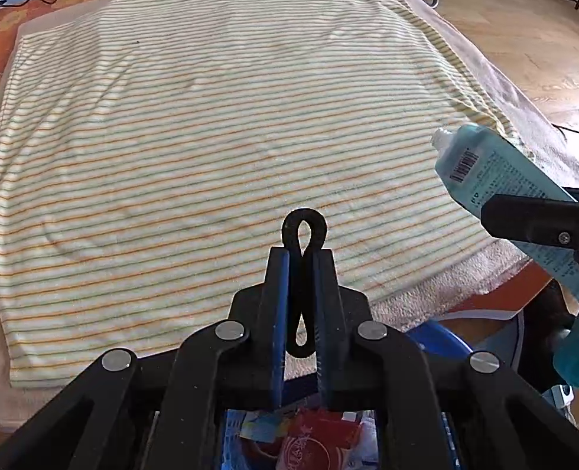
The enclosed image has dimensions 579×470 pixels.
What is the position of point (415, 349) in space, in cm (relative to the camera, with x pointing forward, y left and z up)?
(7.5, -2.7, -2.6)

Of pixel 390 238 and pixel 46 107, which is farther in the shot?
pixel 46 107

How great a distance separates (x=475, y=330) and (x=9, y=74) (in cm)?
80.2

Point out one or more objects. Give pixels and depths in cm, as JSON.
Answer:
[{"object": "red packet", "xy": [314, 455], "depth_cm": 39.0}, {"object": "striped towel", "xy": [225, 124], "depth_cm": 31.1}]

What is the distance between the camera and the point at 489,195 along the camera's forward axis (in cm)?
14.1

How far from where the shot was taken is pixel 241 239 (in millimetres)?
261

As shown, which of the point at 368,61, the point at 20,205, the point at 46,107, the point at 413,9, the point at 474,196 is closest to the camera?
the point at 474,196

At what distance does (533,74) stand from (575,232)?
1.354 metres

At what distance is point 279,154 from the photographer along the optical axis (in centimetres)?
29.9

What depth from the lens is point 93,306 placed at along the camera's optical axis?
22.3 centimetres

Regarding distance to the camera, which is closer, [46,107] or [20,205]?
[20,205]

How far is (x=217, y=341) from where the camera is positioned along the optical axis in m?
0.081

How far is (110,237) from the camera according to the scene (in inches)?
9.72

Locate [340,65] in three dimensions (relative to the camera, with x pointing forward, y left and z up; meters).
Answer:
(0.372, -0.057, 0.187)

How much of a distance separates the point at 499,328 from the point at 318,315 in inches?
24.68

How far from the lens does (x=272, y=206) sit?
0.906ft

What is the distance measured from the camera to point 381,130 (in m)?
0.329

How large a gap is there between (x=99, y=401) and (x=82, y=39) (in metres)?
0.450
